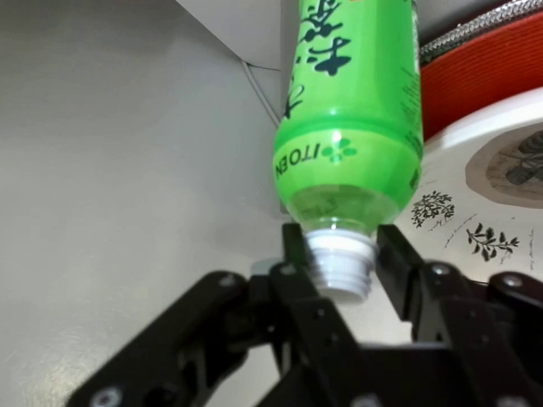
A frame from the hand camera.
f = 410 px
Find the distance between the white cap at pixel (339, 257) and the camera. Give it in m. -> It's about 0.154 metres away.
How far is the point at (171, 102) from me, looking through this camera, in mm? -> It's about 746 millimetres away.
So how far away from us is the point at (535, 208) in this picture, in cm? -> Approximately 43.1 centimetres.
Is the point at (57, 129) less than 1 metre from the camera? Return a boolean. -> True
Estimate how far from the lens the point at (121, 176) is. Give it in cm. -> I'd say 69.8 centimetres.
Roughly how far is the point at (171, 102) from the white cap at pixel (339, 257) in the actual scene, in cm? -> 65.9 centimetres
